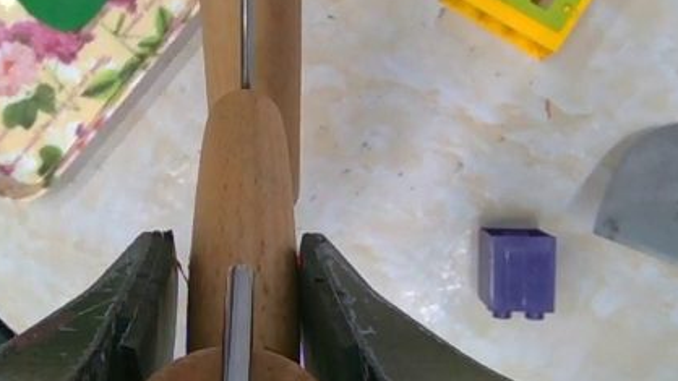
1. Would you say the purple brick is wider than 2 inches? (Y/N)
N.
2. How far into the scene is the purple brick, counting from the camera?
Approximately 14 inches.
